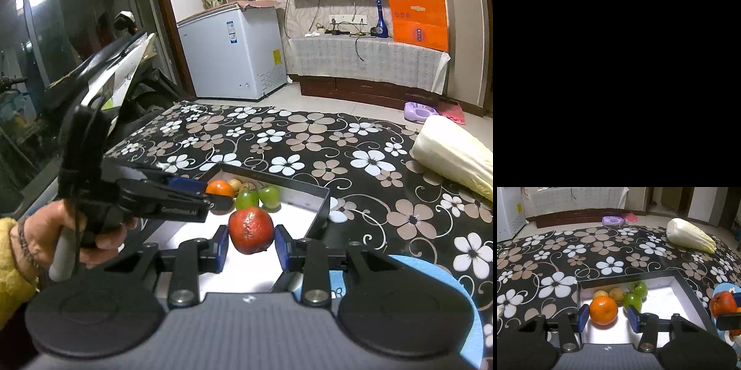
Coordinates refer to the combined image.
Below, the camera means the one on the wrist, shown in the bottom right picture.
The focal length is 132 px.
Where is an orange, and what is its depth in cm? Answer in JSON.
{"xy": [603, 310], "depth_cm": 15.8}
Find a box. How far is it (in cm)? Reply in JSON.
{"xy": [686, 292], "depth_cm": 19.1}
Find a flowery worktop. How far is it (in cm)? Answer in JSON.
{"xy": [556, 258], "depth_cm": 29.0}
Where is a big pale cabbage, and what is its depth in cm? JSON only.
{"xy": [690, 238], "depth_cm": 32.3}
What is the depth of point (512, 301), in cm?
19.5
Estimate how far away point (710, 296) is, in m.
0.225
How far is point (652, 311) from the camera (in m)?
0.198
